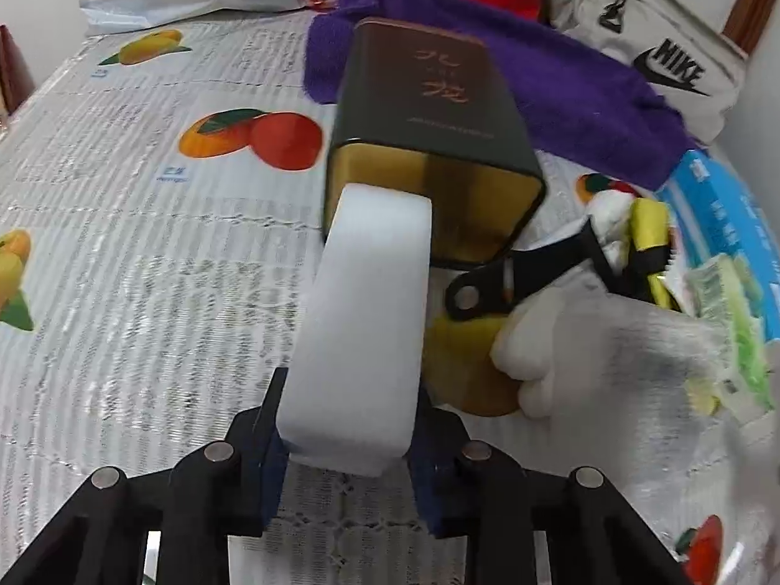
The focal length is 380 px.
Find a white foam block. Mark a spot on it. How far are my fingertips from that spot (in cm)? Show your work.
Where the fingertips would meet: pixel (344, 381), depth ≈ 13.1 cm
White foam block: pixel (350, 393), depth ≈ 8.1 cm
Forward = object depth - fingertip depth = 8.1 - 13.1 = -5.0 cm
Right of the fingertips ≈ 0.1 cm
Down from the fingertips ≈ -1.0 cm
Straight-line distance = √(forward² + right² + down²) = √((-5.0)² + 0.1² + (-1.0)²) = 5.1 cm
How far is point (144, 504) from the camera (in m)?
0.06
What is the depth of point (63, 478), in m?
0.10
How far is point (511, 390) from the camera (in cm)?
13.8
